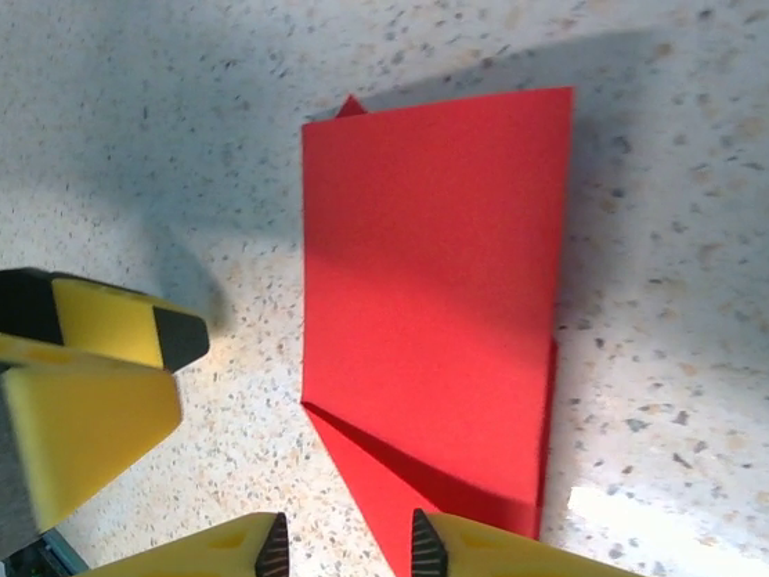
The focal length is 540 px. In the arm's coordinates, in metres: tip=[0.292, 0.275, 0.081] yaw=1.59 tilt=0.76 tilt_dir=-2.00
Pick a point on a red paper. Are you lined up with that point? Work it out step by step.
Red paper: at (433, 204)
Where the gripper would land if it went straight down: (513, 437)
Error right in the picture ≈ -0.025 m
Error up in the picture ≈ 0.061 m
Picture right, in the arm's axes = (cos(yaw), sin(yaw)) = (cos(1.59), sin(1.59)) = (-0.019, 1.000)
Picture up, in the arm's axes = (-sin(yaw), cos(yaw)) = (-1.000, -0.019)
Move = error right × picture right + error up × picture up = -0.025 × (-0.019, 1.000) + 0.061 × (-1.000, -0.019) = (-0.061, -0.026) m
Goal = tip + move = (0.292, 0.275) + (-0.061, -0.026) = (0.231, 0.249) m
Length of the move = √((-0.061)² + (-0.026)²) = 0.066 m
Lined up (within 0.02 m)? 0.066 ≥ 0.02, so no
